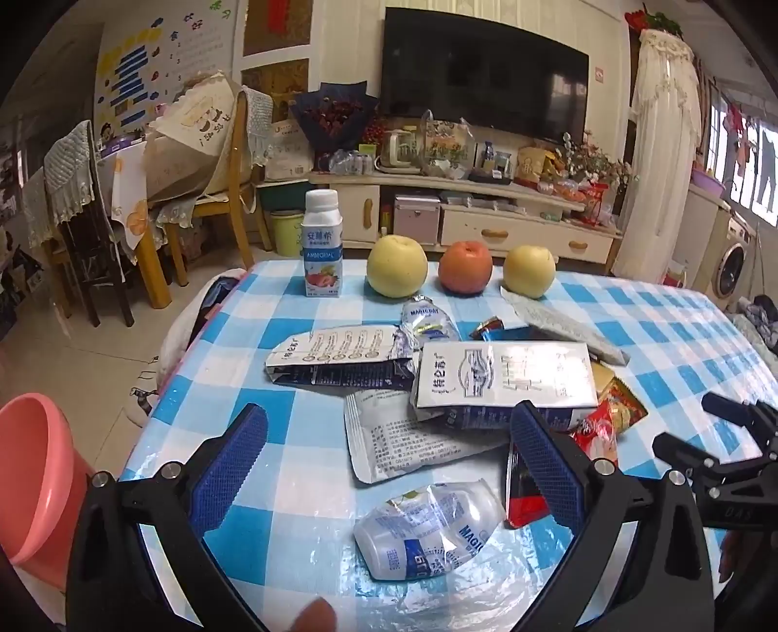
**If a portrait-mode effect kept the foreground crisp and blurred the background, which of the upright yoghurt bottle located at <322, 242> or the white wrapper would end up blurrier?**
The upright yoghurt bottle.

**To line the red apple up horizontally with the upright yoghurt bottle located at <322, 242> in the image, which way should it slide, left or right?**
Left.

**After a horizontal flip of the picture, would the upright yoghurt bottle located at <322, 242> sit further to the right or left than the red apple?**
Right.

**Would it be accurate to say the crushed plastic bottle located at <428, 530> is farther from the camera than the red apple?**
No.

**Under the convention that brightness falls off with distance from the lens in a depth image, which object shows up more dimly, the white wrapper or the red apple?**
The red apple.

